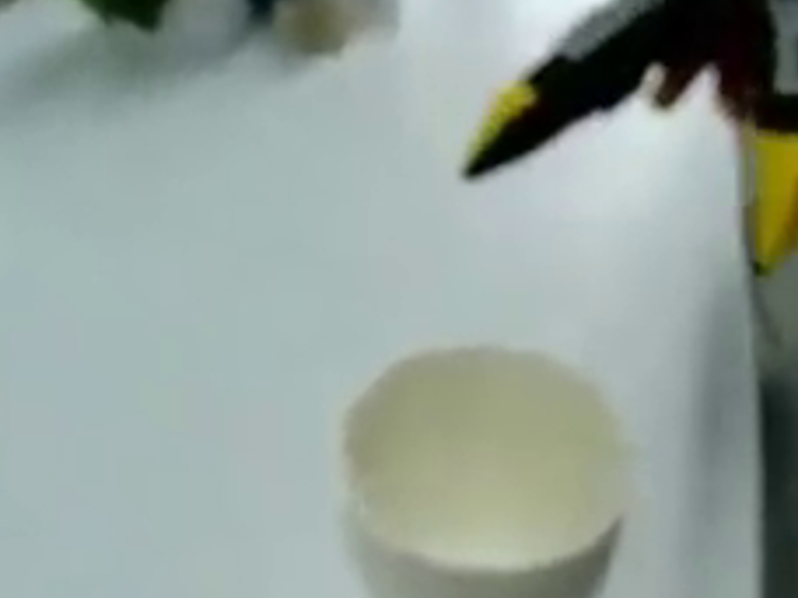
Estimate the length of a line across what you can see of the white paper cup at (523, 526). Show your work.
Actual size ≈ 6.3 cm
Opposite edges: (351, 526), (617, 526)
Size in the image = 617 − 351 = 266 px
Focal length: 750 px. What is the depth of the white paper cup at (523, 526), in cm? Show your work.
Depth = focal length × actual size / size in the image = 750 × 6.3 / 266 = 17.8 cm
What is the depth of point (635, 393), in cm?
36.3
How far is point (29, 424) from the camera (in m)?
0.327
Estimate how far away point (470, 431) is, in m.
0.196
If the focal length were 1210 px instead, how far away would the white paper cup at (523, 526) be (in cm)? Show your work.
Depth = focal length × actual size / size in the image = 1210 × 6.3 / 266 = 28.7 cm
